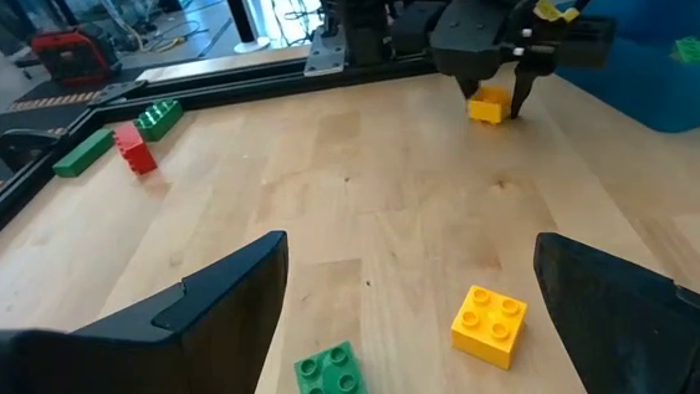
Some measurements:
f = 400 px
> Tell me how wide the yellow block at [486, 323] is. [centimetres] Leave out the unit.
3.3
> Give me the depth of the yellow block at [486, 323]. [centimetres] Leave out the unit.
21.3
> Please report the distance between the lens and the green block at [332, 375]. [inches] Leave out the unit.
8.0
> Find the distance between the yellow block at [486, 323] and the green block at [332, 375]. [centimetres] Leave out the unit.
8.5
